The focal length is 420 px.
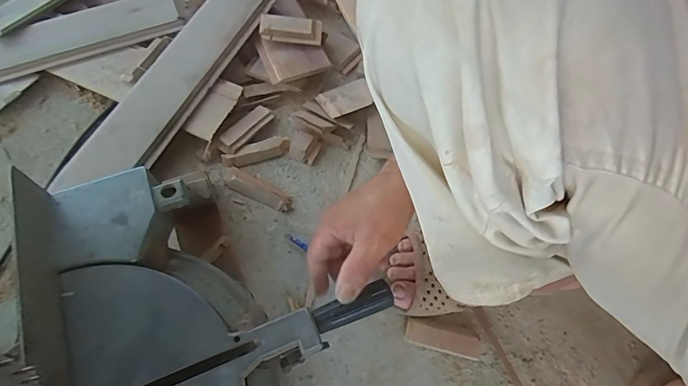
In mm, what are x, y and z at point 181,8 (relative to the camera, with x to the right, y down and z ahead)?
(-280, -319, 717)

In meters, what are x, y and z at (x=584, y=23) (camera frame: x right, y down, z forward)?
(0.083, -0.059, 0.144)

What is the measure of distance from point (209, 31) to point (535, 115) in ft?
1.961

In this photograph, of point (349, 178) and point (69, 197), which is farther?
point (349, 178)

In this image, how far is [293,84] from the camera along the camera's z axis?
2.091 feet

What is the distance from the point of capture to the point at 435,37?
0.166m

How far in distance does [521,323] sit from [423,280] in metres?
0.138

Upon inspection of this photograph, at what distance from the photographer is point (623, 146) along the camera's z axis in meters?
0.172

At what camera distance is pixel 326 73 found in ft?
2.158

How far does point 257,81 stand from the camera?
25.74 inches

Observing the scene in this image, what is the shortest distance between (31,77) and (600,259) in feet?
2.492

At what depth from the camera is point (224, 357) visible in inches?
14.50

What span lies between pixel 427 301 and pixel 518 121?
34.1cm

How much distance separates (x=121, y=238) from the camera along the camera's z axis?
16.10 inches

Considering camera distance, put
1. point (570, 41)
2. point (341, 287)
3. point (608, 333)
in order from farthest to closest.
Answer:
1. point (608, 333)
2. point (341, 287)
3. point (570, 41)

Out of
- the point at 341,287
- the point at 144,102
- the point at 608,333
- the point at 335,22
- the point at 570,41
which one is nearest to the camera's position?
the point at 570,41

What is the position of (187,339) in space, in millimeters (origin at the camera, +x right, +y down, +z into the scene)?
(-141, 131, 373)

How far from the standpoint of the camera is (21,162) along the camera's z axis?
1.881 ft

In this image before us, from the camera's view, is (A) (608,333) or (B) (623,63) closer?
(B) (623,63)

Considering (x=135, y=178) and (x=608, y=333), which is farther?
(x=608, y=333)

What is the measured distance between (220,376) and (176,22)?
1.781 feet

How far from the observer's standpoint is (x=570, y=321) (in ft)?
1.667

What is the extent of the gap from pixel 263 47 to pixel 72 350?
1.561 feet
